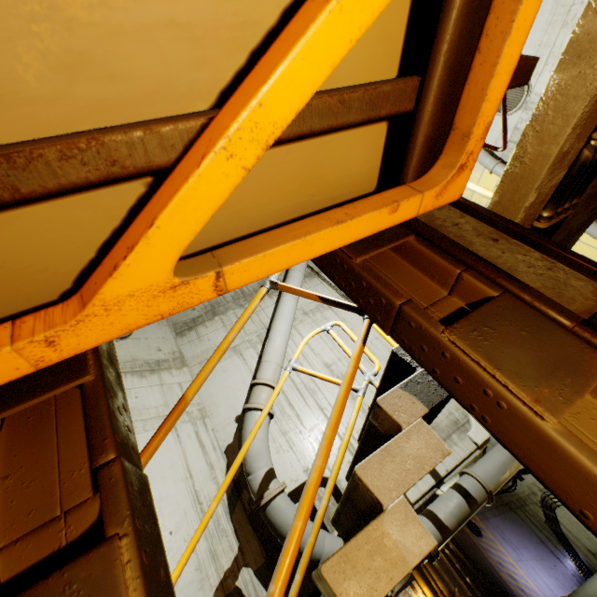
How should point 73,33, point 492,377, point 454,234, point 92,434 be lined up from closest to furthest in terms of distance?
1. point 73,33
2. point 92,434
3. point 492,377
4. point 454,234

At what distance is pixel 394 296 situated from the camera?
1450 mm

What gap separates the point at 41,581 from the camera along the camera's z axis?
0.75 metres

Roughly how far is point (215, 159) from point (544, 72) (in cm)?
837

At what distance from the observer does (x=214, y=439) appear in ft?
21.3

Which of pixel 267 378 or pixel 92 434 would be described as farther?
pixel 267 378

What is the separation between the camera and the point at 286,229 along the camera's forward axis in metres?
1.01

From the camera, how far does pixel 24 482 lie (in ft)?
3.50

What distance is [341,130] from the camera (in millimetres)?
1213

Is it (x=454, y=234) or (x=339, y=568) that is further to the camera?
(x=454, y=234)

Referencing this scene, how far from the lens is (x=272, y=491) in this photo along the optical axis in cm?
484

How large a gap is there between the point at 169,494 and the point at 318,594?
300 centimetres

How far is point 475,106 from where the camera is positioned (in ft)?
3.46

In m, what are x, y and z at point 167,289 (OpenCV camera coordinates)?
(-0.36, -0.02, 0.81)

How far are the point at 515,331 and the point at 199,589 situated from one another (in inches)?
227

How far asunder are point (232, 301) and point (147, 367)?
3141 millimetres

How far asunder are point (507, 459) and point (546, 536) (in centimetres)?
865

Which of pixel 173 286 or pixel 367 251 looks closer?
pixel 173 286

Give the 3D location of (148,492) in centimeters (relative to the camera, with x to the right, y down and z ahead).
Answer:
(-54, 70, 108)

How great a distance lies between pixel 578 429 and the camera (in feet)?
3.85

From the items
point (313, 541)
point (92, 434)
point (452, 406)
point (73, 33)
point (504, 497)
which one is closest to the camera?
point (73, 33)

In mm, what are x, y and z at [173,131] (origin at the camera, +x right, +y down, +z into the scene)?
(-305, -407, 730)

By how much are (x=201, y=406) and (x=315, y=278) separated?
17.4 ft
